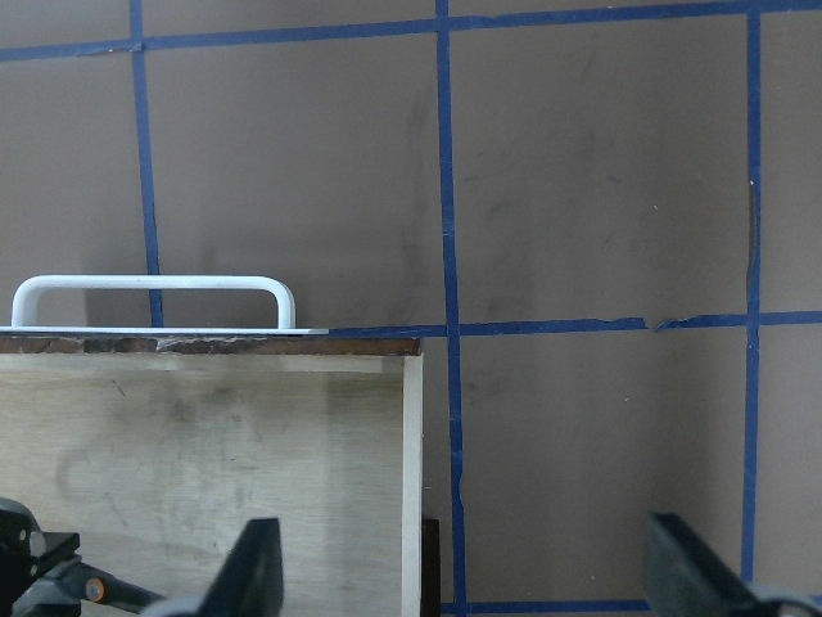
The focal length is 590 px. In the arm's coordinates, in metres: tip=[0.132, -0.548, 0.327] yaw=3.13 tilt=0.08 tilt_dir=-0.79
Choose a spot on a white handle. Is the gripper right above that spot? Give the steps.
White handle: at (27, 296)
Where the gripper would land: (451, 363)
Error right in the image ≈ -0.251 m
Error up in the image ≈ 0.063 m
Image right, in the arm's axes = (cos(yaw), sin(yaw)) = (cos(3.13), sin(3.13)) = (-1.000, 0.012)
Image up, in the arm's axes = (-sin(yaw), cos(yaw)) = (-0.012, -1.000)
Move = error right × image right + error up × image up = -0.251 × (-1.000, 0.012) + 0.063 × (-0.012, -1.000) = (0.250, -0.066) m
New position = tip + move = (0.132, -0.548) + (0.250, -0.066) = (0.382, -0.614) m
Distance to move = √(0.250² + (-0.066)²) = 0.259 m
Lined up (within 0.02 m)? 0.259 ≥ 0.02, so no
